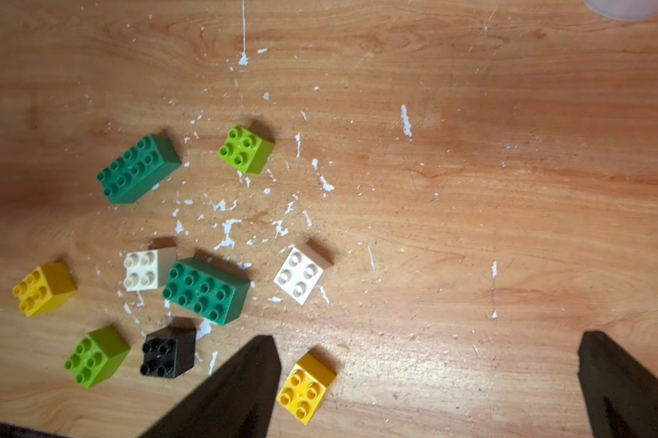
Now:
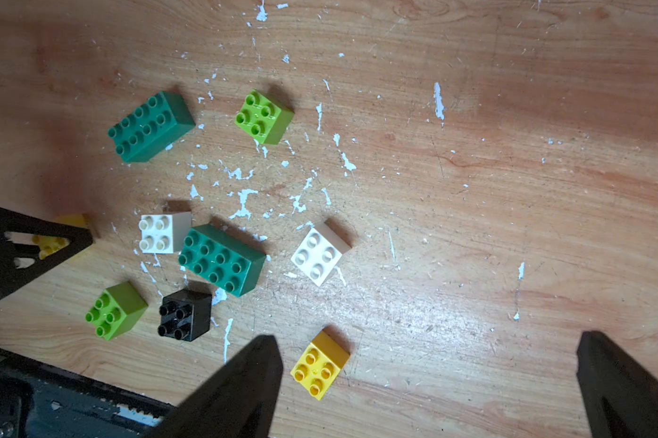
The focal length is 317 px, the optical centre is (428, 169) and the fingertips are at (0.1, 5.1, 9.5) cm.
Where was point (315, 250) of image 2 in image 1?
[297, 268]
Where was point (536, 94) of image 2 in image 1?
[491, 107]
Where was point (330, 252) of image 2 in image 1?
[312, 268]
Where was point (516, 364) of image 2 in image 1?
[499, 363]
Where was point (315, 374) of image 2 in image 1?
[301, 396]
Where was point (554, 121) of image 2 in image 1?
[509, 129]
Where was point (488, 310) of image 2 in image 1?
[467, 311]
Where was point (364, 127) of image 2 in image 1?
[340, 150]
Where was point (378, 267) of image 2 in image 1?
[360, 281]
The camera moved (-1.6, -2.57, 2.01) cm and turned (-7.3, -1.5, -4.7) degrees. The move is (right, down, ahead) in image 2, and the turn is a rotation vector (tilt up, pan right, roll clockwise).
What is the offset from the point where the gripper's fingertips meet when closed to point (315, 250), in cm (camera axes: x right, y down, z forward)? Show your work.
In image 1: (297, 268)
Lens distortion: small
With the camera's turn undone = (297, 268) rotated by (7.3, 1.5, 4.7) degrees = (304, 214)
Shift in y = 214 − 250 = -36 px
Pixels from centre = 214 − 169 = 45 px
Depth = (focal length × move down − pixels from centre × move ahead) / shift = (317 × (-2.57) − 45 × 2.01) / (-36) = (-814.69 − 90.45) / (-36) = -905.14 / (-36) = 25.1 cm
Right of the camera ≈ -8.9 cm
Down from the camera ≈ 6.0 cm
Offset = (right, down, depth) − fingertips = (-8.9, 6.0, 25.1) − (0.1, 5.1, 9.5) = (-9.0, 0.9, 15.6) cm
Between the fingers? no
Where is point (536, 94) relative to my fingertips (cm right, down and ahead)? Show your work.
In image 1: (491, 107)
Lens distortion: small
With the camera's turn undone = (491, 107) rotated by (7.3, 1.5, 4.7) degrees = (509, 69)
Shift in x = 509 − 536 = -27 px
Pixels from centre = 509 − 428 = 81 px
Depth = (focal length × move right − pixels from centre × move ahead) / shift = (317 × (-1.6) − 81 × 2.01) / (-27) = (-507.2 − 162.81) / (-27) = -670.01 / (-27) = 24.8 cm
Right of the camera ≈ 8.5 cm
Down from the camera ≈ -5.5 cm
Offset = (right, down, depth) − fingertips = (8.5, -5.5, 24.8) − (0.1, 5.1, 9.5) = (8.4, -10.6, 15.3) cm
Between the fingers? no
